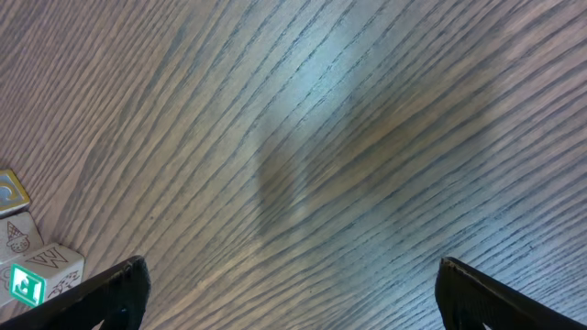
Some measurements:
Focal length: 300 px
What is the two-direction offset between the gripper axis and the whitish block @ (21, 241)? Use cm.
Move the gripper 20.6 centimeters to the left and 7.7 centimeters down.
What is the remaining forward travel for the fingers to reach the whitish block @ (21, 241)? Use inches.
Approximately 4.2 inches.
